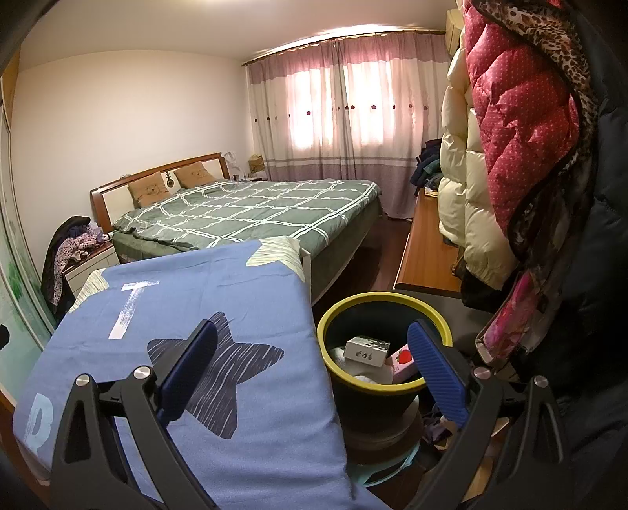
Question: For this image, determine the depth of the white carton @ (367, 350). Roughly is fine.
Answer: approximately 38 cm

Question: Which one is less deep in the scene, the pink strawberry carton @ (402, 363) or the wooden desk @ (426, 251)?
Answer: the pink strawberry carton

Question: In terms of distance to the camera, which is greater: pixel (121, 259) or the blue sheet @ (242, 379)?
Answer: pixel (121, 259)

Question: Checking: how far is the white carton @ (367, 350) from the pink strawberry carton @ (402, 363)? Roughly is fine.
Answer: approximately 9 cm

